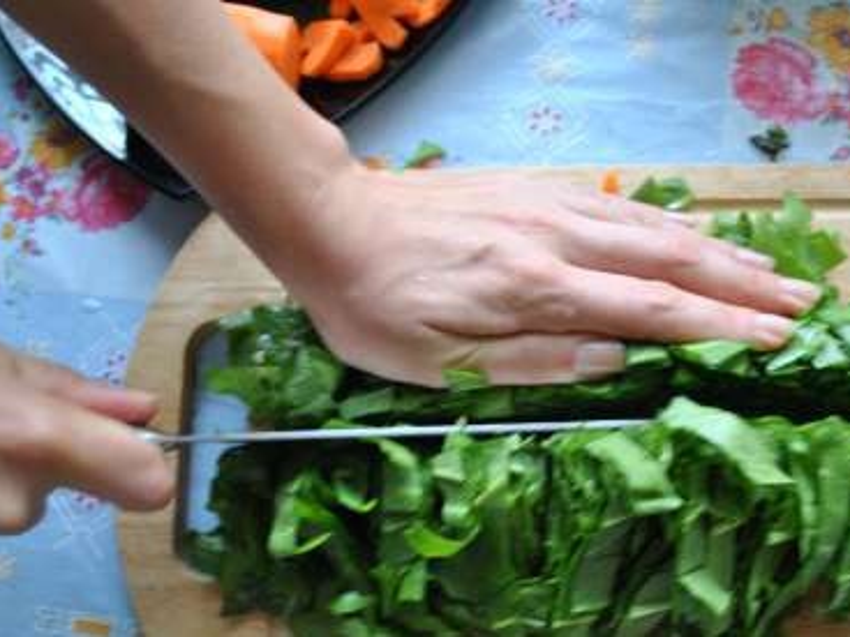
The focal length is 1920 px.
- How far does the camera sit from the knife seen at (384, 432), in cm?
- The depth is 64.6 centimetres.
